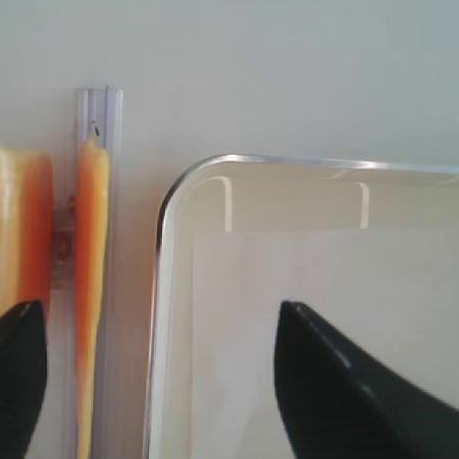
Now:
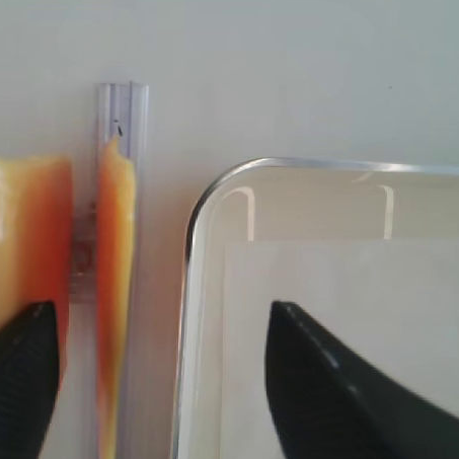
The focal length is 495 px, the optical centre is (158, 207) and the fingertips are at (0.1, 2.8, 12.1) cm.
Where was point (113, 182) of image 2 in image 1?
[92, 176]
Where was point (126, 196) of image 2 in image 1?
[103, 187]
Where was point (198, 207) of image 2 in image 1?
[167, 198]
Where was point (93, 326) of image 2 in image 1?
[72, 310]
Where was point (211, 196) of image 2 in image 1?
[179, 188]
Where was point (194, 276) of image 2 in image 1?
[164, 261]
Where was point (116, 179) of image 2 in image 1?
[94, 173]
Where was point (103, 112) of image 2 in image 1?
[82, 115]
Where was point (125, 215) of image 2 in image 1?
[102, 205]
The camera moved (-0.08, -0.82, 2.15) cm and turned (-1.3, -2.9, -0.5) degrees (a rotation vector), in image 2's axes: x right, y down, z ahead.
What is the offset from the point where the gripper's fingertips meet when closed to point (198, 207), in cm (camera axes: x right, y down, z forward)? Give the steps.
Same point in image 1: (167, 198)
Lens distortion: small
Without the rotation = (167, 198) rotated by (1.3, 2.9, 0.5) degrees = (192, 187)
Parallax in y = 187 − 207 = -20 px
Pixels from centre = 187 − 207 = -20 px
Depth = (focal length × move down − pixels from centre × move ahead) / parallax = (495 × (-0.82) − (-20) × 2.15) / (-20) = (-405.9 − (-43)) / (-20) = -362.9 / (-20) = 18.1 cm
Right of the camera = (x − centre x) × depth / focal length = (198 − 158) × 18.1 / 495 = 1.5 cm
Down from the camera = (y − centre y) × depth / focal length = (207 − 207) × 18.1 / 495 = 0.0 cm
Offset = (right, down, depth) − fingertips = (1.5, 0.0, 18.1) − (0.1, 2.8, 12.1) = (1.4, -2.8, 6.0) cm
Between the fingers? no
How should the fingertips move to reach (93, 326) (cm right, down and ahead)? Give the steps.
Same point in image 1: (72, 310)
Lens distortion: small
Without the rotation = (72, 310) rotated by (1.3, 2.9, 0.5) degrees = (97, 297)
Parallax in y = 297 − 326 = -29 px
Pixels from centre = 297 − 207 = 90 px
Depth = (focal length × move down − pixels from centre × move ahead) / parallax = (495 × (-0.82) − 90 × 2.15) / (-29) = (-405.9 − 193.5) / (-29) = -599.4 / (-29) = 20.7 cm
Right of the camera = (x − centre x) × depth / focal length = (93 − 158) × 20.7 / 495 = -2.7 cm
Down from the camera = (y − centre y) × depth / focal length = (326 − 207) × 20.7 / 495 = 5.0 cm
Offset = (right, down, depth) − fingertips = (-2.7, 5.0, 20.7) − (0.1, 2.8, 12.1) = (-2.8, 2.2, 8.6) cm
Between the fingers? no
